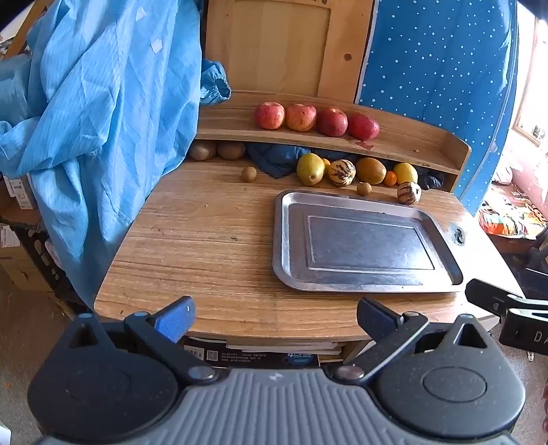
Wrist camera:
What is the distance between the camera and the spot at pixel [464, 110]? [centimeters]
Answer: 47.9
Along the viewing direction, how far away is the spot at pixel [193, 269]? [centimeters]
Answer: 30.1
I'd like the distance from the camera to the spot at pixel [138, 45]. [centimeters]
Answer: 25.8
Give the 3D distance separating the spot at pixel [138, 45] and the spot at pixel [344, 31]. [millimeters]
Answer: 415
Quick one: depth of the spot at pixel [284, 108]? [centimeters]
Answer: 51.8
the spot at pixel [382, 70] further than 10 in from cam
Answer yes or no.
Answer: Yes
